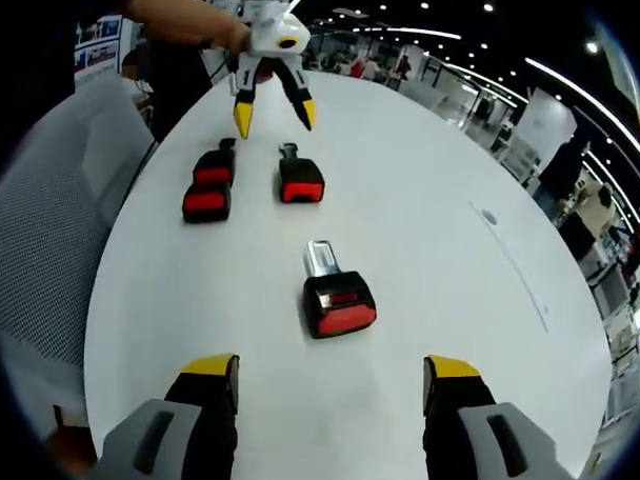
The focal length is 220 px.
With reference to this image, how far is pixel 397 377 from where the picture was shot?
15.0cm

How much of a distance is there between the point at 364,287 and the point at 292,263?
0.240 feet

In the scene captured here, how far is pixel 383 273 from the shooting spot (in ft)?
0.714

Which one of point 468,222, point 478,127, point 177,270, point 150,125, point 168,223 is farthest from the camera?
point 478,127

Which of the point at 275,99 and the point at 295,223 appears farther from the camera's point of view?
the point at 275,99

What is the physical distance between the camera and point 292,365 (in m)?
0.146

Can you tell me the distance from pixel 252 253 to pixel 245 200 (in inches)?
3.07

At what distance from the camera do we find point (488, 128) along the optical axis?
12.311 feet

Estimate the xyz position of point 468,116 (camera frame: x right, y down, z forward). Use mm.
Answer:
(3700, -3167, 4041)

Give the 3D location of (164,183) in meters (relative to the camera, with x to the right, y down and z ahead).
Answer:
(-0.216, -0.081, 0.250)

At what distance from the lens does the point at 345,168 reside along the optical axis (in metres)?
0.335

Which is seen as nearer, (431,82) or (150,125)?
(150,125)

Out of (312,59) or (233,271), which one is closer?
(233,271)

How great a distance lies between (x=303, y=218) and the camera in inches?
9.71

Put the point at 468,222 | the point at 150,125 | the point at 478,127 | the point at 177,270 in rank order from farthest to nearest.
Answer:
the point at 478,127
the point at 150,125
the point at 468,222
the point at 177,270

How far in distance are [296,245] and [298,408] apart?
0.149m

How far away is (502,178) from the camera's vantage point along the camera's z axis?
1.901ft

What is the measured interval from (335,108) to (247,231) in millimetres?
527

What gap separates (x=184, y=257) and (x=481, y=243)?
1.318 ft

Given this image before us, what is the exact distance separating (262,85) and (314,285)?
869 millimetres

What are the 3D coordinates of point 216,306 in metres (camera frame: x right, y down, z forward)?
(-0.086, 0.054, 0.164)

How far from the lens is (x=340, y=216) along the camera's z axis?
10.25 inches

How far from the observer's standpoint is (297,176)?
246 mm
